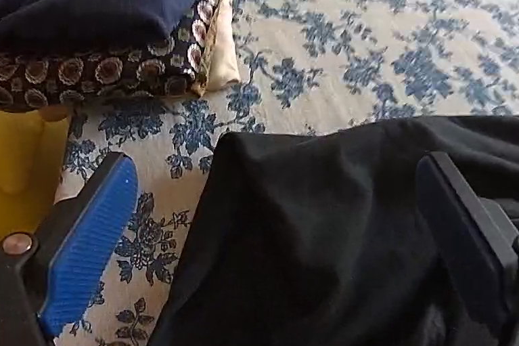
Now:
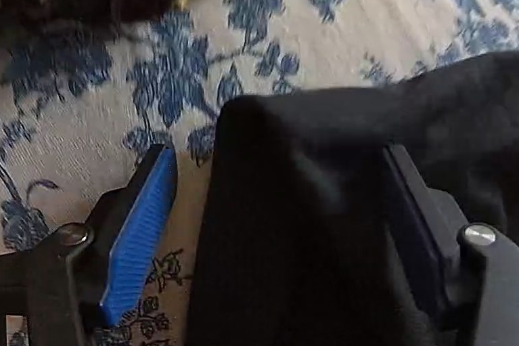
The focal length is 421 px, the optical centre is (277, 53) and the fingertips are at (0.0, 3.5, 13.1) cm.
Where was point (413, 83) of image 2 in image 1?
[331, 135]
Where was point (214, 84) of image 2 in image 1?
[216, 137]
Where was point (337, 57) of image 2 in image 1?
[288, 126]
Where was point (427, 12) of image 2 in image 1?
[353, 102]
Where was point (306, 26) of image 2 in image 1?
[272, 110]
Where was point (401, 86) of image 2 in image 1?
[323, 136]
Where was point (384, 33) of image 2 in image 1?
[320, 114]
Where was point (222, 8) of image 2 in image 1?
[225, 100]
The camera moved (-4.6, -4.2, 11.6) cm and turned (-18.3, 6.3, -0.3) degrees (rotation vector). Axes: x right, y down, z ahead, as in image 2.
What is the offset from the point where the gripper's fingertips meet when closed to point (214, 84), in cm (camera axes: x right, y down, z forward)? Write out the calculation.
Match in image 1: (216, 137)
Lens distortion: small
Without the rotation = (216, 137) rotated by (18.3, -6.3, 0.3) degrees = (168, 1)
Disparity in y = 1 - 84 = -83 px
Pixels from centre = 1 - 53 = -52 px
Depth = (focal length * move down - pixels from centre * move ahead) / disparity = (421 * (-4.2) - (-52) * 11.6) / (-83) = (-1768.2 - (-603.2)) / (-83) = -1165 / (-83) = 14.0 cm
Right of the camera = (x - centre x) * depth / focal length = (214 - 277) * 14.0 / 421 = -2.1 cm
Down from the camera = (y - centre y) * depth / focal length = (84 - 53) * 14.0 / 421 = 1.0 cm
Offset = (right, down, depth) - fingertips = (-2.1, 1.0, 14.0) - (0.0, 3.5, 13.1) = (-2.1, -2.5, 0.9) cm
Between the fingers? no
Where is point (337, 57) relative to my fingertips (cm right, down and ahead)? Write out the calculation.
Match in image 1: (288, 126)
Lens distortion: small
Without the rotation = (288, 126) rotated by (18.3, -6.3, 0.3) degrees = (241, -10)
Disparity in x = 241 - 337 = -96 px
Pixels from centre = 241 - 277 = -36 px
Depth = (focal length * move right - pixels from centre * move ahead) / disparity = (421 * (-4.6) - (-36) * 11.6) / (-96) = (-1936.6 - (-417.6)) / (-96) = -1519 / (-96) = 15.8 cm
Right of the camera = (x - centre x) * depth / focal length = (337 - 277) * 15.8 / 421 = 2.3 cm
Down from the camera = (y - centre y) * depth / focal length = (57 - 53) * 15.8 / 421 = 0.2 cm
Offset = (right, down, depth) - fingertips = (2.3, 0.2, 15.8) - (0.0, 3.5, 13.1) = (2.3, -3.3, 2.7) cm
Between the fingers? no
